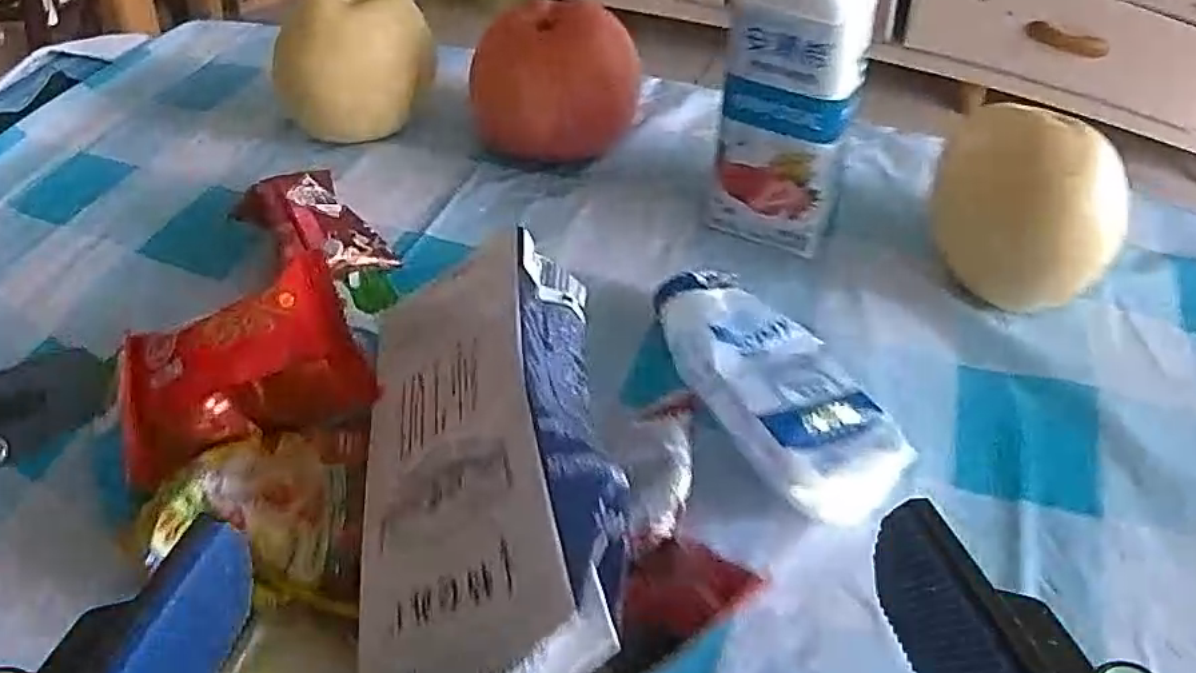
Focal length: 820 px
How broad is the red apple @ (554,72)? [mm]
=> 75
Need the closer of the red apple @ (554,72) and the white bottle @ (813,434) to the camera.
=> white bottle
